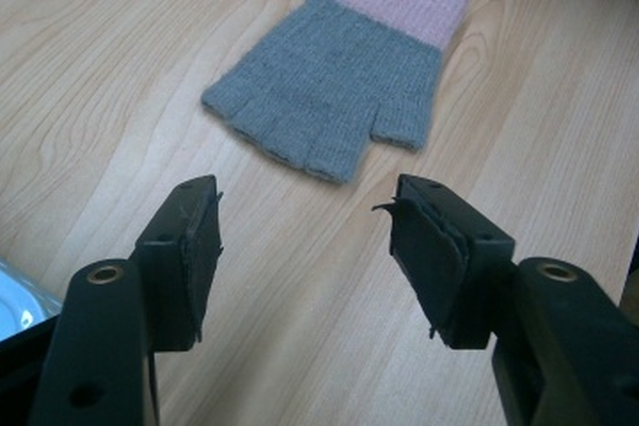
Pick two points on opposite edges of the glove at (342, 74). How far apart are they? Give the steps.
Physical size ≈ 10.6 cm
Edge pixels: (253, 48), (432, 101)
Size in the image = √((432 − 253)² + (101 − 48)²) = 187 px
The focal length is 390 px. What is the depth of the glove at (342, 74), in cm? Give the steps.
Distance from the camera = focal length × physical size / size in the image = 390 × 10.6 / 187 = 22.1 cm
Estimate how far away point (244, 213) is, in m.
0.19
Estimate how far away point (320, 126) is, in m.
0.21
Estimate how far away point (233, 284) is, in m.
0.18
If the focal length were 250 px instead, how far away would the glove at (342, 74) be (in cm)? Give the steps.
Distance from the camera = focal length × physical size / size in the image = 250 × 10.6 / 187 = 14.2 cm
